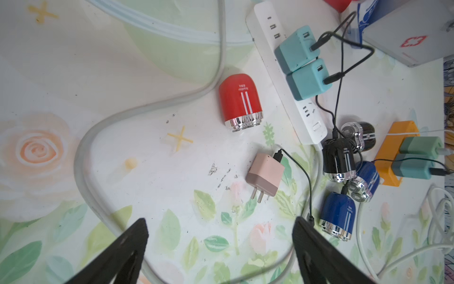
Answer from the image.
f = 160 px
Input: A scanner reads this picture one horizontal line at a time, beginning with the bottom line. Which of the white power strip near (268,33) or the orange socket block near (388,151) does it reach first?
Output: The orange socket block
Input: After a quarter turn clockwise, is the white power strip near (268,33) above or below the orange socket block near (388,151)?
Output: Above
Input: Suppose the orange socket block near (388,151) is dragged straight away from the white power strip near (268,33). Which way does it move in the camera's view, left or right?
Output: Right
